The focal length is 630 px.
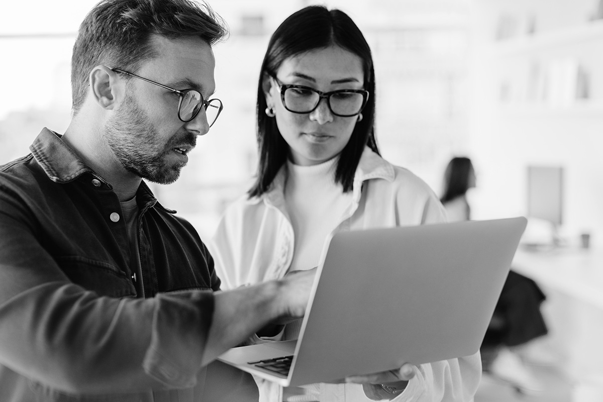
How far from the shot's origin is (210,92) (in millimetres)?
1269

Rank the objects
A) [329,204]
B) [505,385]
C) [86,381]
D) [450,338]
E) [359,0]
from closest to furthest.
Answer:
[86,381] < [450,338] < [329,204] < [505,385] < [359,0]

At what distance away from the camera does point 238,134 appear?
235 inches

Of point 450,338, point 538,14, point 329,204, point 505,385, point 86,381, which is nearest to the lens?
point 86,381

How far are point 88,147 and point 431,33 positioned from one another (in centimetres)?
548

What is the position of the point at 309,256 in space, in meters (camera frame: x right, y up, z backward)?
(0.02, -0.15, -1.68)

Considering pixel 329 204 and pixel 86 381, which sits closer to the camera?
pixel 86 381

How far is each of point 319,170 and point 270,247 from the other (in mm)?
260

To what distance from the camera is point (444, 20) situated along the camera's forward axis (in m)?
6.17

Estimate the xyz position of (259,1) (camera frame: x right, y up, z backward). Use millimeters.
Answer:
(-401, 1885, -5953)

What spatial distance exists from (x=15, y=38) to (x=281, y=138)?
333cm

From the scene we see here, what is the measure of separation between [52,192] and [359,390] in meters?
0.86

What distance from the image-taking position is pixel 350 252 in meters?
0.94

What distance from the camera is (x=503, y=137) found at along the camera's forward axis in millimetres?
5461

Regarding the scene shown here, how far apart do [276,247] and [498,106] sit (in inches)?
161

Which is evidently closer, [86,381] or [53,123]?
[86,381]

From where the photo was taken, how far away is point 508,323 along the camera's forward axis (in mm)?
3789

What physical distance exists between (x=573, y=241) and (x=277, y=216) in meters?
3.19

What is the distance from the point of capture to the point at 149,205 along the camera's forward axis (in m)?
1.37

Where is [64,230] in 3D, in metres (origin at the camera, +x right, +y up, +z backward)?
(-0.41, -0.05, -1.09)

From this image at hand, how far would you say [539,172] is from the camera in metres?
4.46

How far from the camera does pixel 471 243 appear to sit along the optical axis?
110 cm

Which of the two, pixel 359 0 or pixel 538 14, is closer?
pixel 538 14
